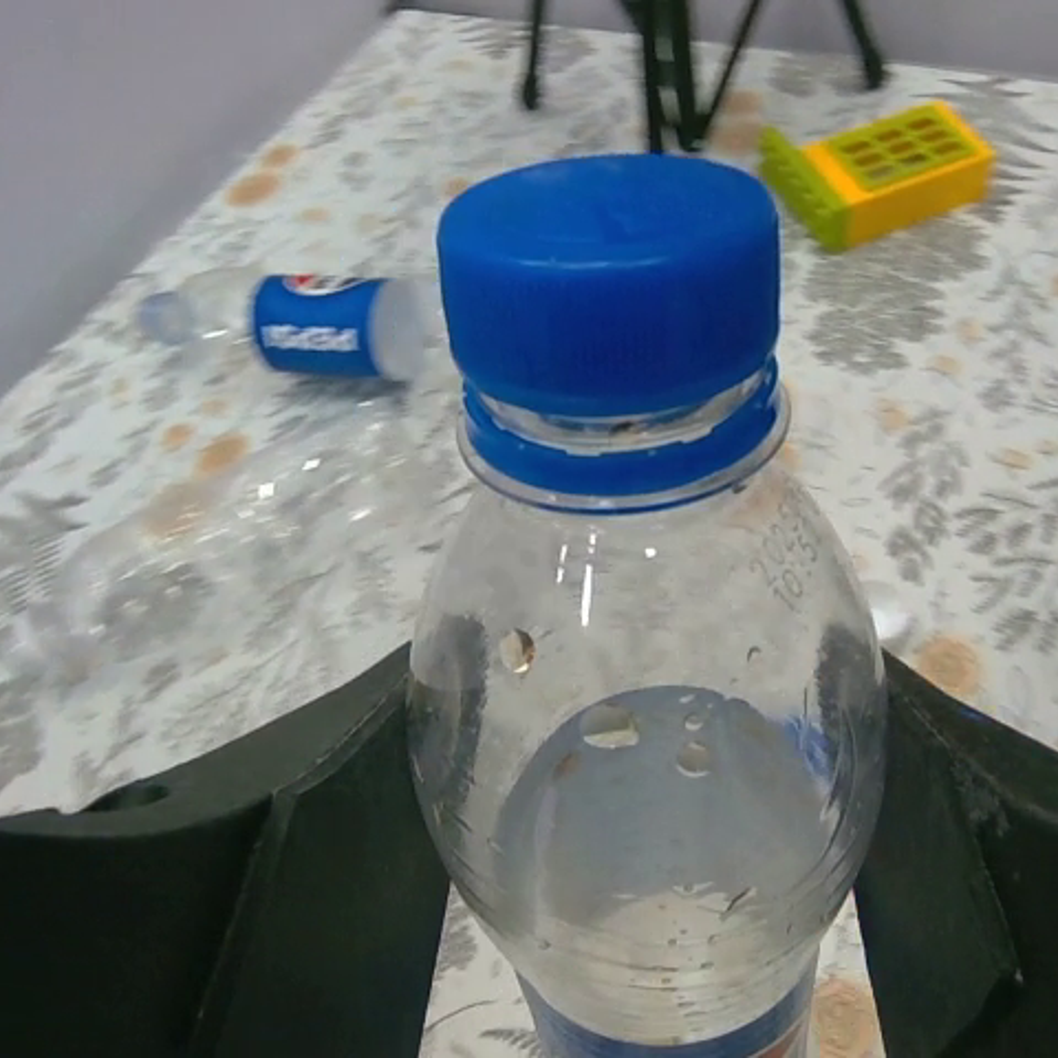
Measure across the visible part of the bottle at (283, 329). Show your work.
Physical size ≈ 5.1 cm
Edges: (280, 368), (288, 276)
Apparent size = √((288 − 280)² + (368 − 276)²) = 92 px
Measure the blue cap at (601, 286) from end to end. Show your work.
Physical size ≈ 2.8 cm
Edges: (444, 296), (778, 275)
Apparent size = √((778 − 444)² + (296 − 275)²) = 335 px
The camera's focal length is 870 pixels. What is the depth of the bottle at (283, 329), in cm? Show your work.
Depth = focal length × physical size ÷ apparent size = 870 × 5.1 ÷ 92 = 48.2 cm
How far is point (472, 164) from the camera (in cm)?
61.6
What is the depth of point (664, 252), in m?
0.065
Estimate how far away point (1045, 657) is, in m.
0.369
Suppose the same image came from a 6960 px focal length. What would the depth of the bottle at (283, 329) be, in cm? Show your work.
Depth = focal length × physical size ÷ apparent size = 6960 × 5.1 ÷ 92 = 385.8 cm
